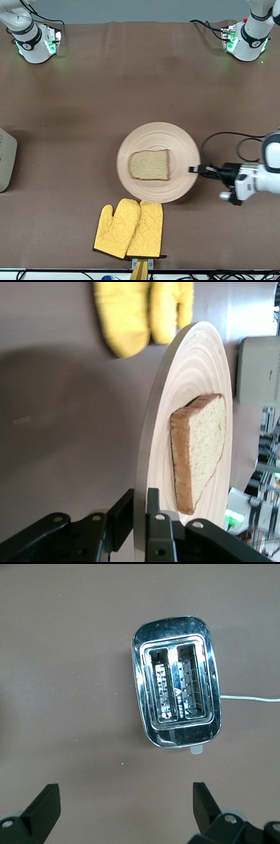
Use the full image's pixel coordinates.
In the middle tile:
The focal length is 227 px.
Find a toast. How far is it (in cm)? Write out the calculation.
Location: (205, 439)
Opposite edges: (198, 397), (198, 502)
Span in pixels = 502 - 397 = 105 px
Actual span ≈ 12.0 cm
Distance from the camera = focal length * actual span / span in pixels = 227 * 12.0 / 105 = 25.9 cm
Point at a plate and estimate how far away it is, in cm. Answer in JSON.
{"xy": [182, 376], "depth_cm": 21.6}
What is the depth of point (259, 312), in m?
1.01
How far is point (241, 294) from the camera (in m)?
0.77
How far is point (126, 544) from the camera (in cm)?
41.1
